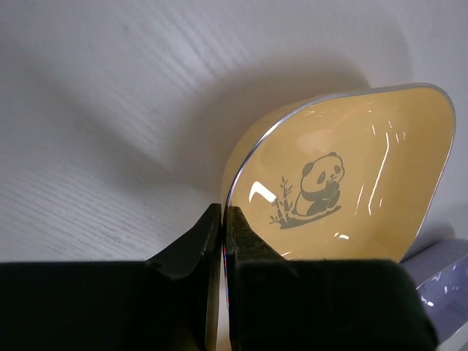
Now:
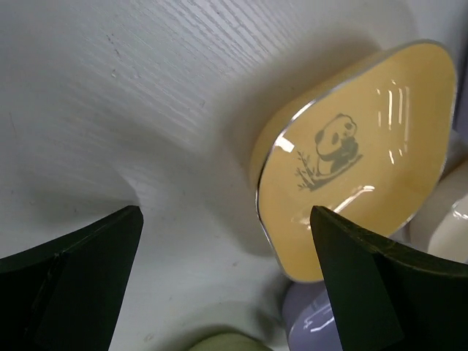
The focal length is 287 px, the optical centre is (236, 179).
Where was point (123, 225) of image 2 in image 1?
on the gripper
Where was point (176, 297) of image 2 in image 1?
out of view
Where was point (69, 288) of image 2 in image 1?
on the gripper
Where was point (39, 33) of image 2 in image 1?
out of view
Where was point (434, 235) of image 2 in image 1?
out of view
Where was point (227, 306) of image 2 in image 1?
out of view
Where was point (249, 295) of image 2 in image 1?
out of view
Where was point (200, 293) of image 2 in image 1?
out of view
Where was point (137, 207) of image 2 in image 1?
moved
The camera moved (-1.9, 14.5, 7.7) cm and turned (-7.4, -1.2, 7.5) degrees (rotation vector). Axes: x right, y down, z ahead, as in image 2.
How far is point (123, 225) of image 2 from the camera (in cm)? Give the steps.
In image 1: it moves with the camera, so can't triangulate
Depth ≈ 12.5 cm
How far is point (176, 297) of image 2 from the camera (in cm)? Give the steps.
In image 1: out of view, so can't triangulate
Depth ≈ 19.8 cm
